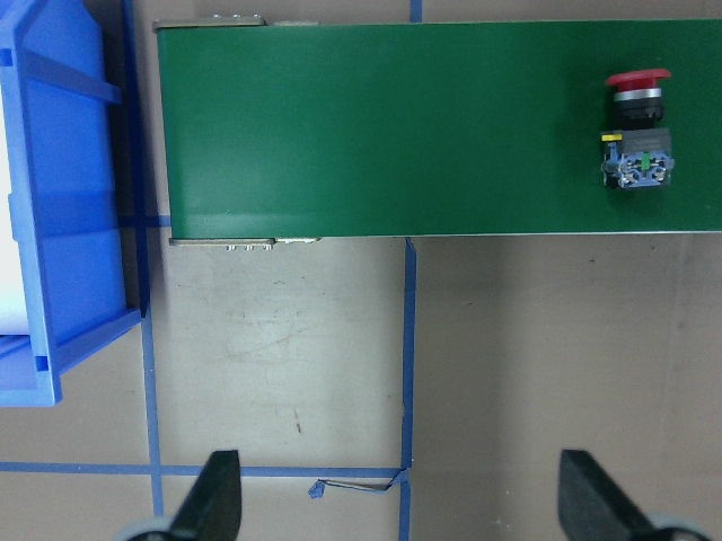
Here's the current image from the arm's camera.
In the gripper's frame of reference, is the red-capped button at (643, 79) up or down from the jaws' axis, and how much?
Move 16.7 centimetres up.
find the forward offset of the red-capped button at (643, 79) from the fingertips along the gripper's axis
Approx. 21.9 centimetres.
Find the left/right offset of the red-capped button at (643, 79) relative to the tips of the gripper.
It's 17.8 centimetres right.
